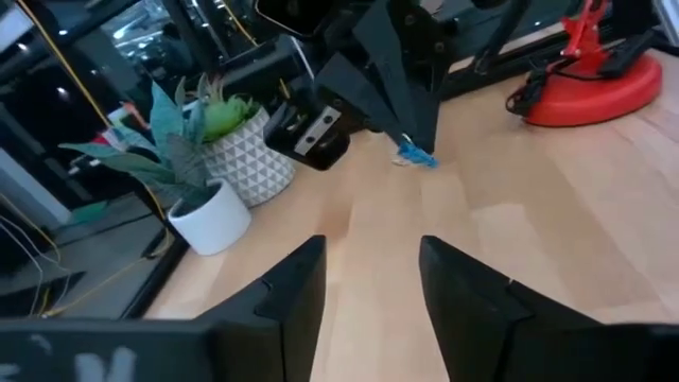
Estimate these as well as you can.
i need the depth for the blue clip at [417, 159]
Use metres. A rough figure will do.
0.15 m
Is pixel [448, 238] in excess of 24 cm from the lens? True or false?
True
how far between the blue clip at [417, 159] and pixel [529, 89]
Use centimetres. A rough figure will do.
35 cm
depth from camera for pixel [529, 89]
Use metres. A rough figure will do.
0.42 m
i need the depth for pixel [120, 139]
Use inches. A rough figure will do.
83 in
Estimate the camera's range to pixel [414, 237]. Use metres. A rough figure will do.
0.36 m
